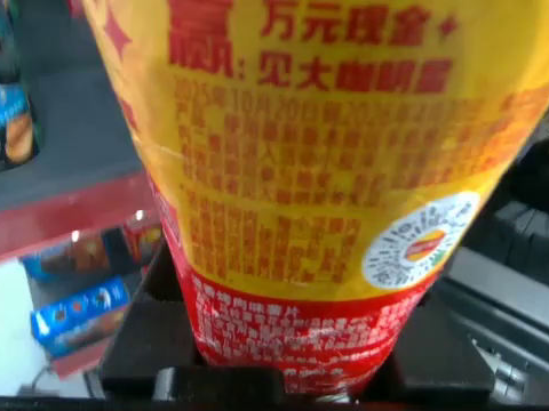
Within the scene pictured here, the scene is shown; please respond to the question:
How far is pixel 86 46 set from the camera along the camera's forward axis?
0.374 meters

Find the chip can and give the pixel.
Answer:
(335, 171)

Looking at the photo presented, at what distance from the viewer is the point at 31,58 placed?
1.132 feet

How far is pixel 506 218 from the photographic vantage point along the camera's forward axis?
49.8 centimetres

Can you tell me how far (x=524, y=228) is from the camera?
0.487 m

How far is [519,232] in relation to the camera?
1.588 ft
